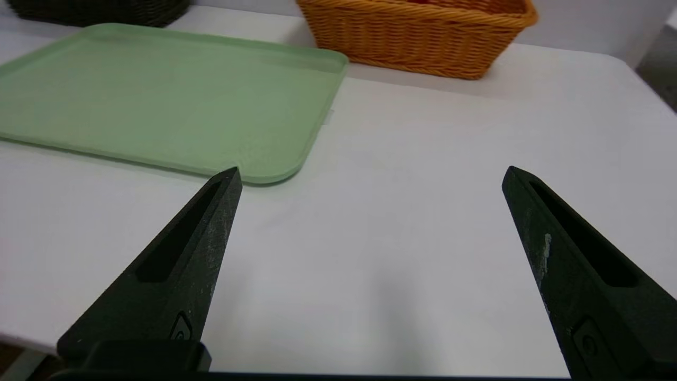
in the picture how much farther away point x=139, y=188 is than point x=58, y=282
[millimetres] -> 62
From where this photo was taken, how far away is point x=550, y=22, in millimetres? -> 516
Based on this photo, what's the distance between point x=139, y=188 and point x=58, y=282, in millimetres? -> 88
Tell me the distance from the camera to point x=630, y=214. [millimetres] -> 278
How far is point x=540, y=26 from where the picture was taken, in millimetres? -> 522
